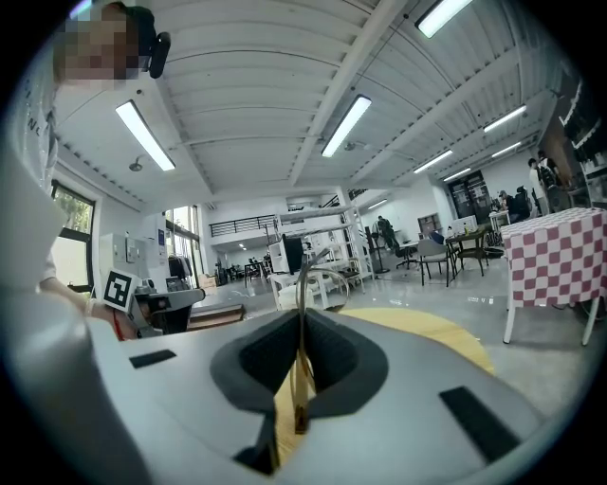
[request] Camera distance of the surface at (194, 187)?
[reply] 2.56 m.
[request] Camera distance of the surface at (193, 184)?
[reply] 2.45 m.
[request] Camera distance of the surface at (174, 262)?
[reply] 3.38 m.
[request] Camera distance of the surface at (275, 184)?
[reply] 3.34 m.
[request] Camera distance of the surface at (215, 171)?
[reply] 2.41 m.
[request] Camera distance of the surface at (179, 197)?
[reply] 2.55 m.
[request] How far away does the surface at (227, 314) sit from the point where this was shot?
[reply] 2.41 m.
